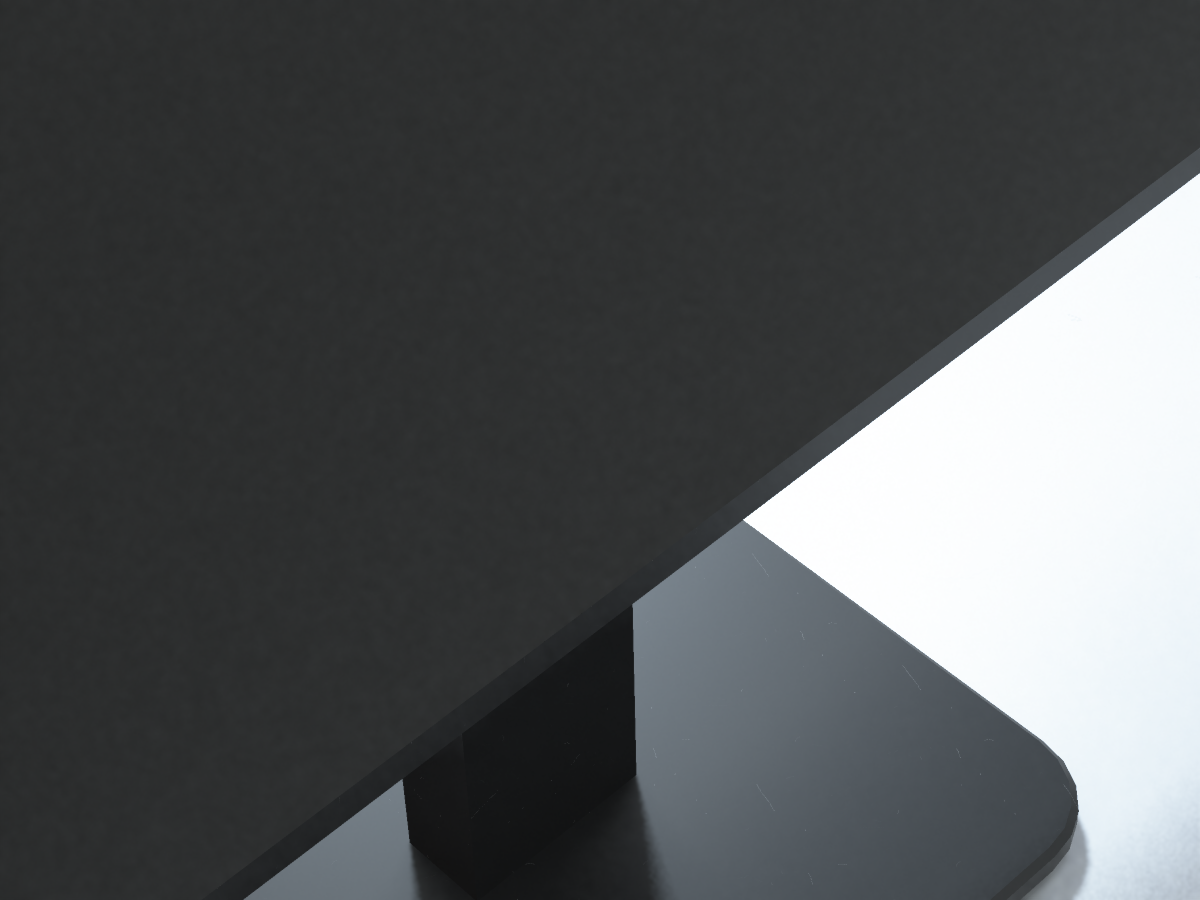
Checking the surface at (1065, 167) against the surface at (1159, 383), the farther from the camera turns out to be the surface at (1159, 383).
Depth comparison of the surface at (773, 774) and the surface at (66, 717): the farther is the surface at (773, 774).
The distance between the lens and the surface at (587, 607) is 711 mm.
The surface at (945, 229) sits 737 mm from the camera.
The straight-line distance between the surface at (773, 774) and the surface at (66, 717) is 253 mm.
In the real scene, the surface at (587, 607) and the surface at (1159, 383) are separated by 256 mm, point to point.
